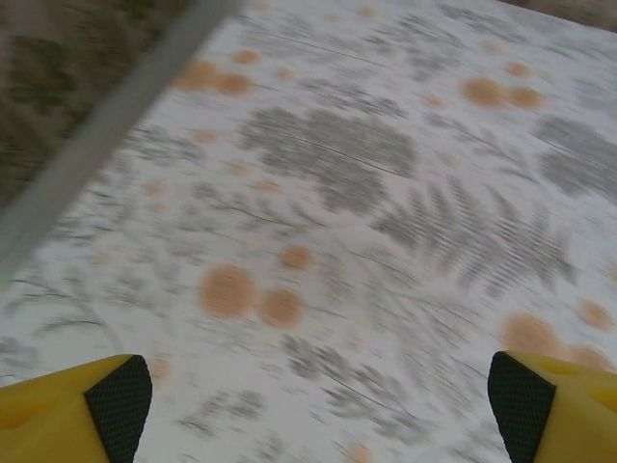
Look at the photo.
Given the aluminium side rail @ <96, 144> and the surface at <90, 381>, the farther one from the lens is the aluminium side rail @ <96, 144>.
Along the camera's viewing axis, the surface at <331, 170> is 31.9 cm out.
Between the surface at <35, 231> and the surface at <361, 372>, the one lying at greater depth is the surface at <35, 231>.
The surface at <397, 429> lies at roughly 23.4 cm from the camera.
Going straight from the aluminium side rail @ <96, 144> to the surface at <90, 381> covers 31.0 cm.
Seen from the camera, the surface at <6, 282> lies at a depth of 26.8 cm.
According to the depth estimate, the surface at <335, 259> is 28.4 cm from the camera.
